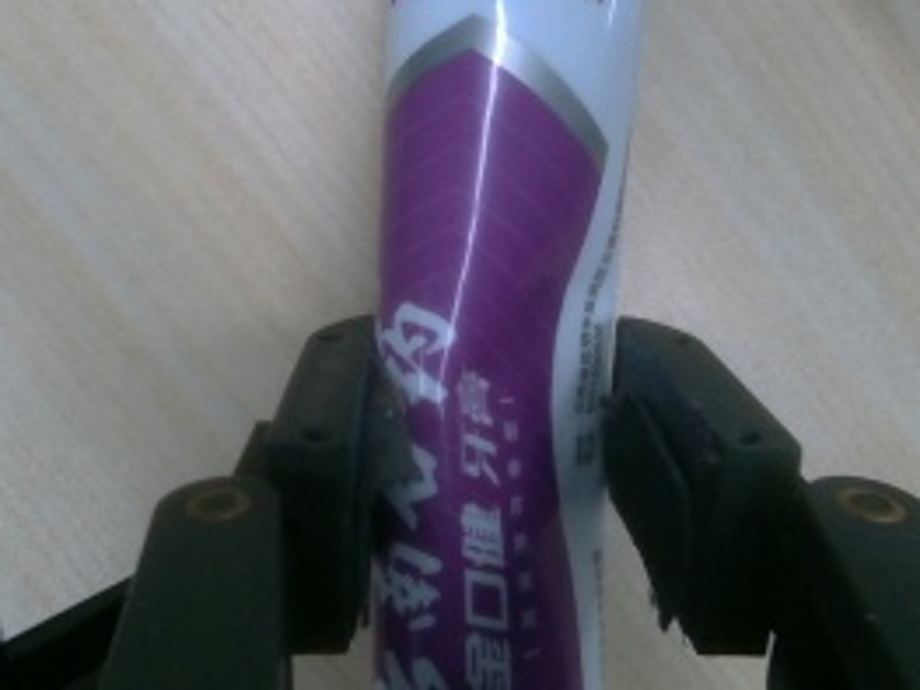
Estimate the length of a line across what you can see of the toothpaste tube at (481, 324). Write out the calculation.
Physical size ≈ 2.6 cm
Edge pixels: (379, 321), (609, 328)
Apparent size = √((609 − 379)² + (328 − 321)²) = 230 px
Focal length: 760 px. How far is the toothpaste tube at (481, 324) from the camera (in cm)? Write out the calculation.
Depth = focal length × physical size / apparent size = 760 × 2.6 / 230 = 8.6 cm
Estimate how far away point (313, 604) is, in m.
0.072
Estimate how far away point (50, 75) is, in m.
0.114
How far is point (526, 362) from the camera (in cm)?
8.0
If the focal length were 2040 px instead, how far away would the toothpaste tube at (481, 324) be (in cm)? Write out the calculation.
Depth = focal length × physical size / apparent size = 2040 × 2.6 / 230 = 23.1 cm
